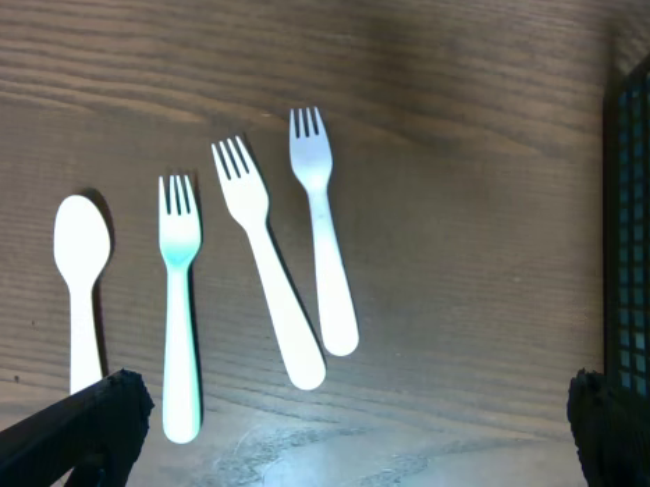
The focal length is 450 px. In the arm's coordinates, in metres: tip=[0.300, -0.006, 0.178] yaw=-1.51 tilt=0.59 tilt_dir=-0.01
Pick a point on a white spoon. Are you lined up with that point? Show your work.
White spoon: at (80, 224)
Spot straight below the gripper: (339, 331)
Gap right in the picture ~ -0.161 m
Gap up in the picture ~ 0.064 m
Picture right, in the arm's axes = (cos(yaw), sin(yaw)) = (cos(-1.51), sin(-1.51)) = (0.061, -0.998)
Picture up, in the arm's axes = (-sin(yaw), cos(yaw)) = (0.998, 0.061)
Move = gap right * picture right + gap up * picture up = -0.161 * (0.061, -0.998) + 0.064 * (0.998, 0.061) = (0.054, 0.165) m
Goal = tip + move = (0.300, -0.006) + (0.054, 0.165) = (0.354, 0.159) m
Distance to move = sqrt(0.054**2 + 0.165**2) = 0.174 m
Lined up (within 0.02 m)? 0.174 >= 0.02, so no
